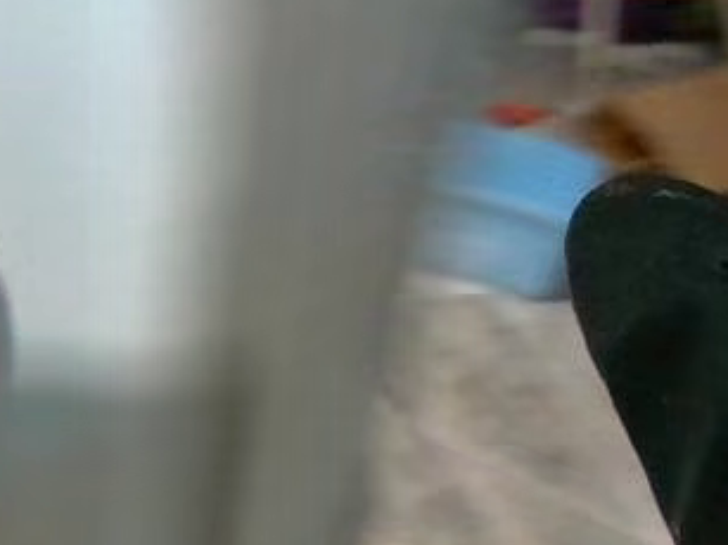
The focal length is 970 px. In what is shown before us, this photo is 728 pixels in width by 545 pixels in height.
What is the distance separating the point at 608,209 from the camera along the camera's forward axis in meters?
0.105

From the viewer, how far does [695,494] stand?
0.272 ft

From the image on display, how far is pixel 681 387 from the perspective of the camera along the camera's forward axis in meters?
0.087

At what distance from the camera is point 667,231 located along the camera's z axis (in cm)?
9.3

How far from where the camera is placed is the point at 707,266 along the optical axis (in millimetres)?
84

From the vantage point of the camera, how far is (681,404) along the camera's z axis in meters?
0.086

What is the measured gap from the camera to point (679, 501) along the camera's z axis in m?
0.086
